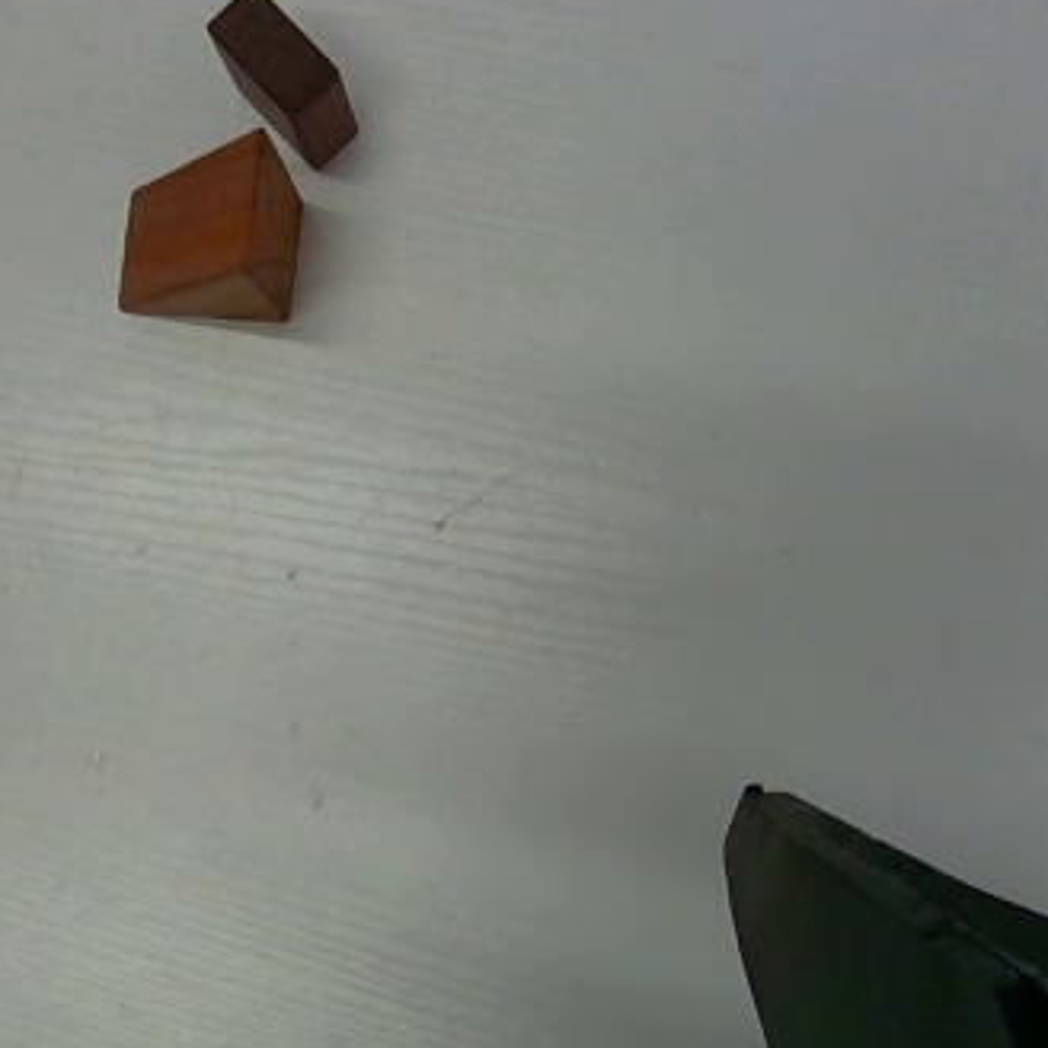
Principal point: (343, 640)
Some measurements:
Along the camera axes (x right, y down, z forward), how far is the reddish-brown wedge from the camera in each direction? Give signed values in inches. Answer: (-1.1, -3.4, 10.4)
